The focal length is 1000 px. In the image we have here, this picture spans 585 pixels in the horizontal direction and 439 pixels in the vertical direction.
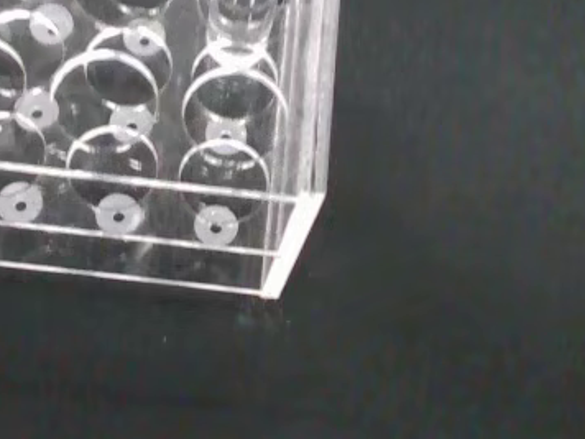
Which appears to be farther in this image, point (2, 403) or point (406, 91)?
point (406, 91)

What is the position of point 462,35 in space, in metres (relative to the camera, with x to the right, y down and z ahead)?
(0.046, -0.050, 0.275)

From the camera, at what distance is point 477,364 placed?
24.6 cm

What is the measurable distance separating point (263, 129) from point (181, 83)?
24 millimetres

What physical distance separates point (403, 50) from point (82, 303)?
0.357ft

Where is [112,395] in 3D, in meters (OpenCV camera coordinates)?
(-0.042, 0.041, 0.231)

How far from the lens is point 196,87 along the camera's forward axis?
256 millimetres

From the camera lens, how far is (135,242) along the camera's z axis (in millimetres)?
241

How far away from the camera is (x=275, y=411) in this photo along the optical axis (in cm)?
23.5

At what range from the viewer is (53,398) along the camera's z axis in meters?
0.23

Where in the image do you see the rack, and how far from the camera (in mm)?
[35,124], 248 mm

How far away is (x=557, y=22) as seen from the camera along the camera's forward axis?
0.28 m

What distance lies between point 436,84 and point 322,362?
0.08 m

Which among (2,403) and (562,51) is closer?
(2,403)

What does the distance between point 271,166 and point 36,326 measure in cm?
7.0

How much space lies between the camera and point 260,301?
0.24m

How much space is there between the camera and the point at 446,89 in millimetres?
269
